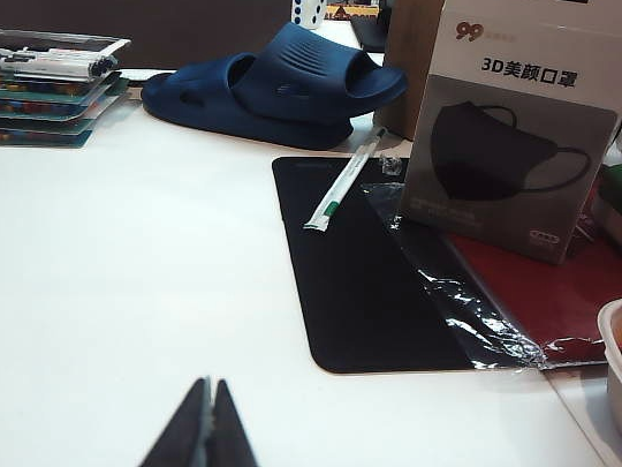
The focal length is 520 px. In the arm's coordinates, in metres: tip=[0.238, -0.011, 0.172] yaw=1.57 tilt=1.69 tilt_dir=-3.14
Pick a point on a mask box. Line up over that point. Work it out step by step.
Mask box: pixel (513, 110)
Where the gripper would land: below the image
Error right in the image ≈ 0.176 m
Error up in the image ≈ 0.281 m
Image right, in the arm's axes = (cos(yaw), sin(yaw)) = (cos(1.57), sin(1.57)) = (0.001, 1.000)
Image up, in the arm's axes = (-sin(yaw), cos(yaw)) = (-1.000, 0.001)
Move = error right × image right + error up × image up = 0.176 × (0.001, 1.000) + 0.281 × (-1.000, 0.001) = (-0.281, 0.176) m
Goal = tip + move = (0.238, -0.011) + (-0.281, 0.176) = (-0.043, 0.165) m
Length of the move = √((-0.281)² + 0.176²) = 0.332 m
Lined up to begin with (within 0.02 m)? 0.332 ≥ 0.02, so no
